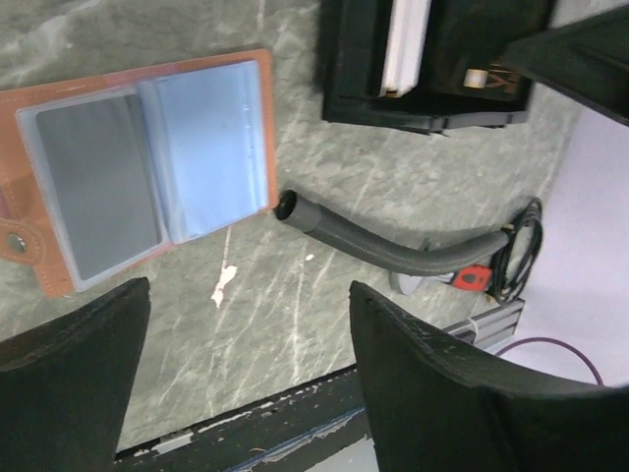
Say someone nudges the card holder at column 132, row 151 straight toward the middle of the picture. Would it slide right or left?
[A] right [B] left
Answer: [A]
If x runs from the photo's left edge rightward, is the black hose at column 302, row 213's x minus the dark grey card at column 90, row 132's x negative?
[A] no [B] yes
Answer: [A]
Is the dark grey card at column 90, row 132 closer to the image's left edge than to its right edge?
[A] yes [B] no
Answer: [A]
